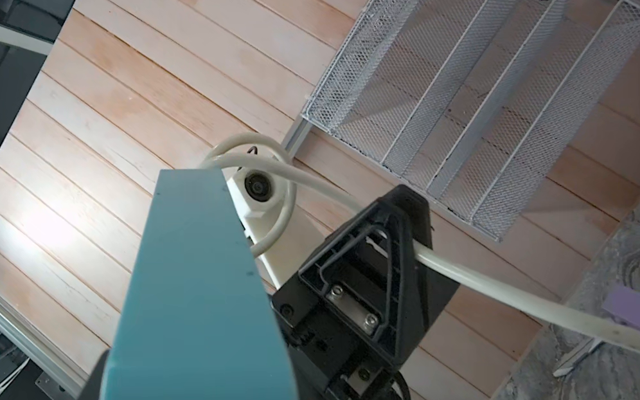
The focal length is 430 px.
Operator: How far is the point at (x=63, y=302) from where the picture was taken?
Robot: 31.3 in
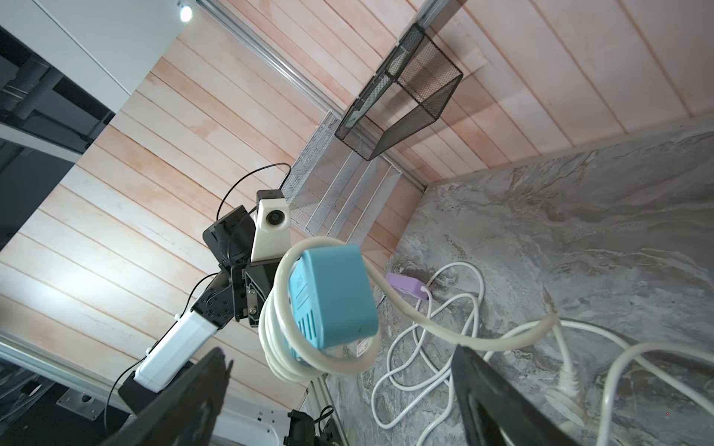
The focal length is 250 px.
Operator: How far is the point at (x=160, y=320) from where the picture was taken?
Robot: 29.1 in
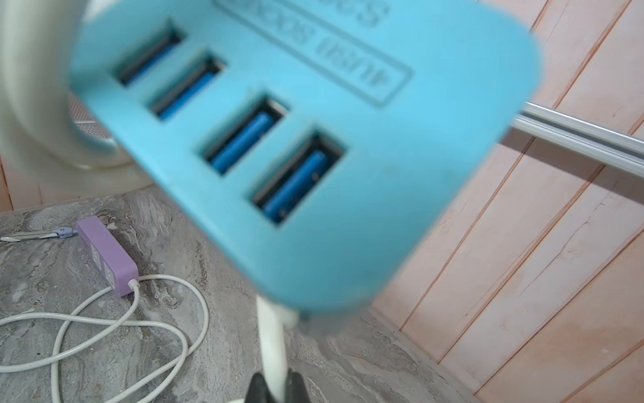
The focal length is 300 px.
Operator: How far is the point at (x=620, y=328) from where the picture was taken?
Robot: 16.7 in
